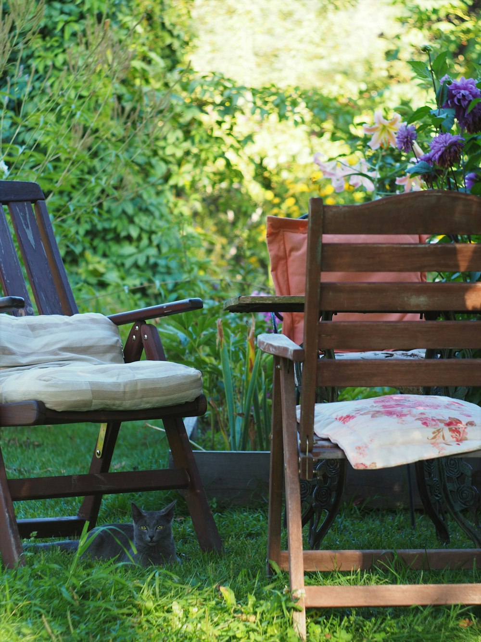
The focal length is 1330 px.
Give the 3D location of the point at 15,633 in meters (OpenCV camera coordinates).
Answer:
(-0.47, 0.65, 2.80)

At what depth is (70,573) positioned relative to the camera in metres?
3.18

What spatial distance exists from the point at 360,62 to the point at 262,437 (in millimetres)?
14625

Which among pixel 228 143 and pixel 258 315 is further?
pixel 228 143

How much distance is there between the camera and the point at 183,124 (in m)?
11.7

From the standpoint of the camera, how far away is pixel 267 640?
9.36ft

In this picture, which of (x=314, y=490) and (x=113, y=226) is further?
(x=113, y=226)

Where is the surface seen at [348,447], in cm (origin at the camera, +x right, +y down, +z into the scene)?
(23, 27, 287)

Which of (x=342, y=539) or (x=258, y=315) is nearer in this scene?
(x=342, y=539)

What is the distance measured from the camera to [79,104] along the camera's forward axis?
764cm

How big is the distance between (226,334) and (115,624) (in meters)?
3.92

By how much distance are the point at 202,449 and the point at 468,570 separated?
2.23 metres

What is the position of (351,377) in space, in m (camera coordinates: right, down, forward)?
(0.24, 0.12, 2.91)

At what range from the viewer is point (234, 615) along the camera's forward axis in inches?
121

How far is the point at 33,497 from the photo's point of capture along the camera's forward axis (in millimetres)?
3785

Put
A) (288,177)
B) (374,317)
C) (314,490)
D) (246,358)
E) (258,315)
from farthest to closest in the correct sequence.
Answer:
(288,177)
(258,315)
(246,358)
(374,317)
(314,490)

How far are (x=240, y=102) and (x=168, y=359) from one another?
907 centimetres

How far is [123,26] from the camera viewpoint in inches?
427

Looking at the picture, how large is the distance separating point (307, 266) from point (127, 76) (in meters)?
8.50

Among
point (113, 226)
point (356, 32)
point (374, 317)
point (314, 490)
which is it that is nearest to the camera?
point (314, 490)

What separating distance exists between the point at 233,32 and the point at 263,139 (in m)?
4.14

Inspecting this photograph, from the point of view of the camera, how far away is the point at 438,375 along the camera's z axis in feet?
9.64

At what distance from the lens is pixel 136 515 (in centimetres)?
442
